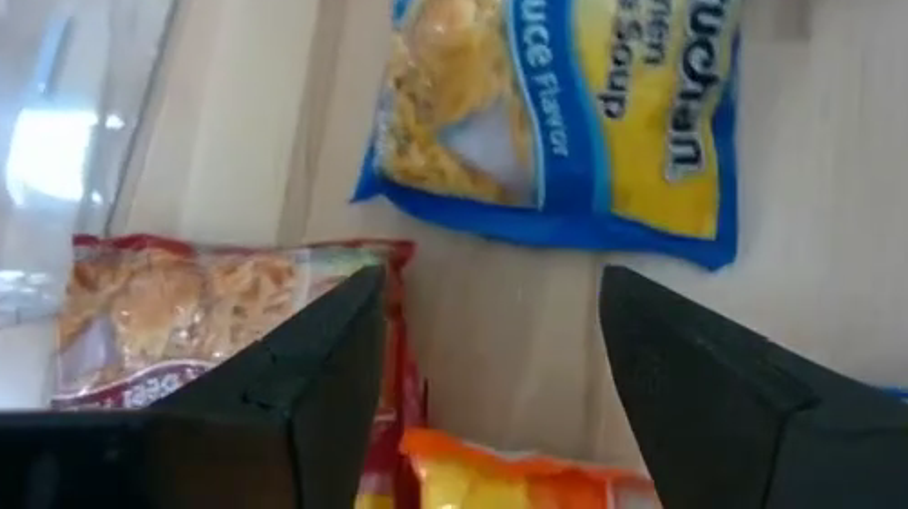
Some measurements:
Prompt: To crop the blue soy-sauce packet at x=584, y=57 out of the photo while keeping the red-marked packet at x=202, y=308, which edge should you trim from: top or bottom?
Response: Top

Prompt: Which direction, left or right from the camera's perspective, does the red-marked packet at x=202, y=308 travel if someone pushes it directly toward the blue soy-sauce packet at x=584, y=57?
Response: Right

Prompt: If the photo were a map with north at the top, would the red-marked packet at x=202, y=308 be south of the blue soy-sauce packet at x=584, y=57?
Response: Yes

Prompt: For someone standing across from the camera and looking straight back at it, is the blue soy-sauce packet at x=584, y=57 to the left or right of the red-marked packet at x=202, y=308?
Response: Left

